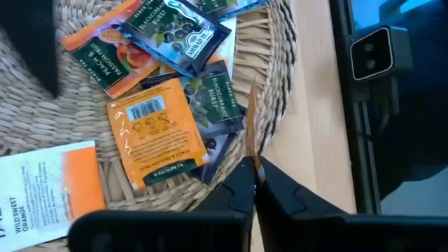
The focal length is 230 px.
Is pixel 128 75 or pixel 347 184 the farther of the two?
pixel 347 184

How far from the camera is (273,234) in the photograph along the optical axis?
0.228 feet

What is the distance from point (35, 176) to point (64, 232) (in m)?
0.046

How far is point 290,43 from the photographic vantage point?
238 millimetres

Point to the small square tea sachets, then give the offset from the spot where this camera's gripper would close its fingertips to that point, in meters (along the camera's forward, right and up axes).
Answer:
(157, 133), offset (0.071, -0.064, 0.015)

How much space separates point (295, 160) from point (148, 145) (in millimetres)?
139

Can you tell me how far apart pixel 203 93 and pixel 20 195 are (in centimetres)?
15.4

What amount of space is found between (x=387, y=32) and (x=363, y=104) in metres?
0.075

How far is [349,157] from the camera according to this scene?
243mm

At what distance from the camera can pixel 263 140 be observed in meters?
0.215

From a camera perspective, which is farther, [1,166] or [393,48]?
[393,48]

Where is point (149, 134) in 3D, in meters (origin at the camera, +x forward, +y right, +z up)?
(0.180, -0.060, -0.005)

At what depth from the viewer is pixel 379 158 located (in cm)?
24.8

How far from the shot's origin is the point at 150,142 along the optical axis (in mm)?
179

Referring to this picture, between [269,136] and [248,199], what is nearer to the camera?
[248,199]

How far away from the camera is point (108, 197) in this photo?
0.179 meters

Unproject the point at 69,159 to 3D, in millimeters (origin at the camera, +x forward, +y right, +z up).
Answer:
(171, -120, -24)

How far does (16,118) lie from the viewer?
0.560 ft
